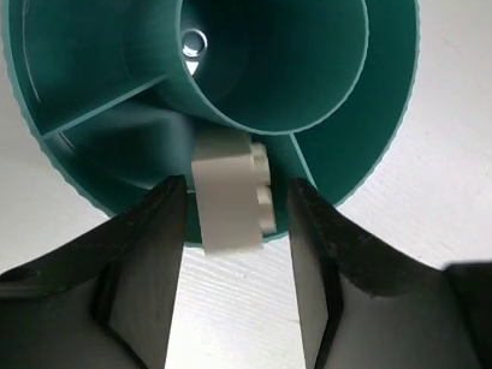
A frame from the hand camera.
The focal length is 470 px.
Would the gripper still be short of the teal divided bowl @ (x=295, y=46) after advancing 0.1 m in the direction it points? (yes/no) no
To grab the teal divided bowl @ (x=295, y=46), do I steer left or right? right
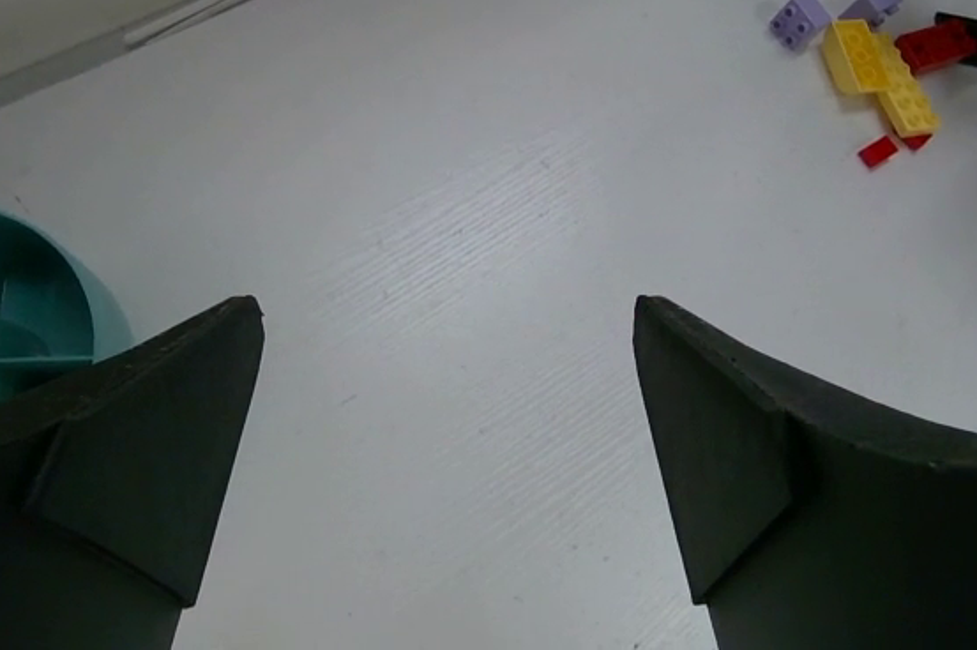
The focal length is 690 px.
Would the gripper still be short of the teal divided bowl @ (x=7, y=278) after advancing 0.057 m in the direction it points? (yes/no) yes
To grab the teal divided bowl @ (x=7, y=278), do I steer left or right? left
